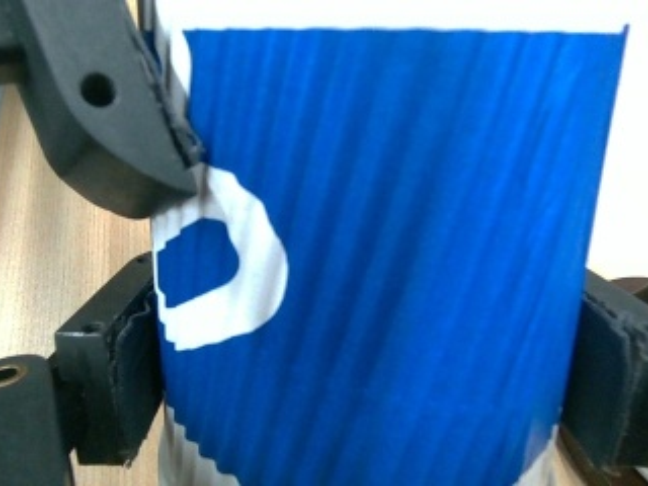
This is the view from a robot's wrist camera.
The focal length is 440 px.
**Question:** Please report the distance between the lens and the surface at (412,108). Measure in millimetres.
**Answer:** about 45 mm

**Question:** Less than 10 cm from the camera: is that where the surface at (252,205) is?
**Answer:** yes

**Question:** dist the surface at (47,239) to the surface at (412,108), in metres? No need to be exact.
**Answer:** about 0.18 m

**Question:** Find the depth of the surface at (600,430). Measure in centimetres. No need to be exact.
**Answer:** about 7 cm

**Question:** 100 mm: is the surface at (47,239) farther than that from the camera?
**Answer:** yes

